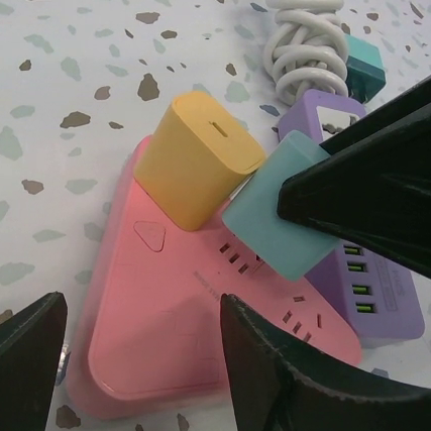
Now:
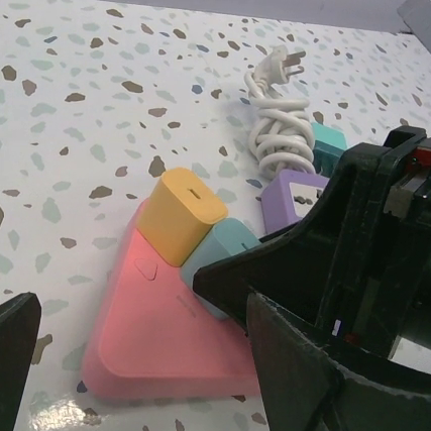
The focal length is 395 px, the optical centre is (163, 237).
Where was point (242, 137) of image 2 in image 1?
[254, 53]
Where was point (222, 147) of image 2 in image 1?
[230, 65]
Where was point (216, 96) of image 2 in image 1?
[221, 0]
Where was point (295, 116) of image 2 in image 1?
[326, 20]
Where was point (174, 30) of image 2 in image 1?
out of view
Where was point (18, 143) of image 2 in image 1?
out of view
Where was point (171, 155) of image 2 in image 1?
[165, 73]
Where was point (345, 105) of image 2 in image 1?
[375, 16]
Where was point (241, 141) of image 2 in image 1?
[253, 58]
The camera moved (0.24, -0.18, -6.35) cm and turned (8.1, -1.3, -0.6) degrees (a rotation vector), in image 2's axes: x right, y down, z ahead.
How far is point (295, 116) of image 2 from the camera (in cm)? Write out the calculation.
In image 1: (326, 20)
Lens distortion: small
Without the rotation = (326, 20) rotated by (-8.1, 1.3, 0.6) degrees = (328, 88)
Disparity in x = 328 − 295 = 33 px
Pixels from centre = 328 − 163 = 165 px
Depth = (focal length × move right − pixels from centre × move ahead) / disparity = (395 × 0.24 − 165 × (-6.35)) / 33 = (94.8 − (-1047.75)) / 33 = 1142.55 / 33 = 34.6 cm
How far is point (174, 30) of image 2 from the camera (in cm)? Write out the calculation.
In image 1: out of view, so can't triangulate
Depth ≈ 45.9 cm
